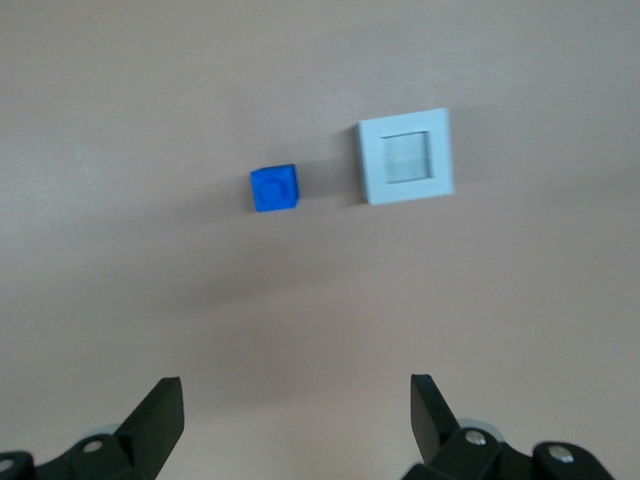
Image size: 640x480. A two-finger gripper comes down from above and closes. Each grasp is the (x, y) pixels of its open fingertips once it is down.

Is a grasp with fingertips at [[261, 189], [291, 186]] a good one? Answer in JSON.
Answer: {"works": false, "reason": "too_narrow"}

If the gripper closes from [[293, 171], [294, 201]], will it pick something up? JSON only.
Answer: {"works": false, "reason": "too_narrow"}

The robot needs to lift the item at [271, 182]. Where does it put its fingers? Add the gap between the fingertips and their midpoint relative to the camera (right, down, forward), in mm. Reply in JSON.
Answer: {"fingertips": [[248, 192], [305, 184]], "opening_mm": 67, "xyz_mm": [-56, -61, 452]}

